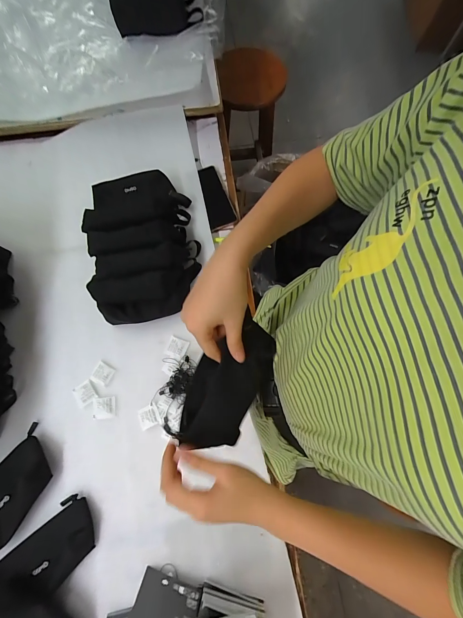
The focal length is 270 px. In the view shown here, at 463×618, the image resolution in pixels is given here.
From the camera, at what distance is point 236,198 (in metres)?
0.65

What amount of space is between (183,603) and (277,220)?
1.928 feet

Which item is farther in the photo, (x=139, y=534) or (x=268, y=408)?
(x=139, y=534)

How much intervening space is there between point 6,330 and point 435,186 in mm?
735

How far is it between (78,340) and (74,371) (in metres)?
0.06

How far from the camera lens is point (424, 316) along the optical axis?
0.19 meters

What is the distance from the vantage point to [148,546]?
46.9 centimetres

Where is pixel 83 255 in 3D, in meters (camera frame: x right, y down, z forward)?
(-0.323, -0.117, 0.599)

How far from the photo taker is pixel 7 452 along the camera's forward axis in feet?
1.64

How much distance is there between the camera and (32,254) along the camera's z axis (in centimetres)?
61.5

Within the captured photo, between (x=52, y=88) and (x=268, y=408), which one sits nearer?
(x=268, y=408)

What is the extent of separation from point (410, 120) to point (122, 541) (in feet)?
2.29

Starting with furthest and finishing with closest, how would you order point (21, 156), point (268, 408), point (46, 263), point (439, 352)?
point (21, 156) > point (46, 263) > point (268, 408) > point (439, 352)

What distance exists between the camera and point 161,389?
531 millimetres

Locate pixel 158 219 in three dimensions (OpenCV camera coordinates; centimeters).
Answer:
(-14.4, -17.6, 53.8)

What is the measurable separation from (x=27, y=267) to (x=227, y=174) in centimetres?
50.2

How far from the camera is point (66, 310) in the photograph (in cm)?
57.5

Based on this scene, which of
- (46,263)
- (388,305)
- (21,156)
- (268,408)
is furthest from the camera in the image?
(21,156)

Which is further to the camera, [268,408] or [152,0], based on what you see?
[152,0]

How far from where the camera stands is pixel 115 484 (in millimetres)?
504

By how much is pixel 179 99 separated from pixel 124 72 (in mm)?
145

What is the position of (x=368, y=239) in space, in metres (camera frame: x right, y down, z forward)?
(0.114, -0.058, 0.226)

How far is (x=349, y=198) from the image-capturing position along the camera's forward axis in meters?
0.34
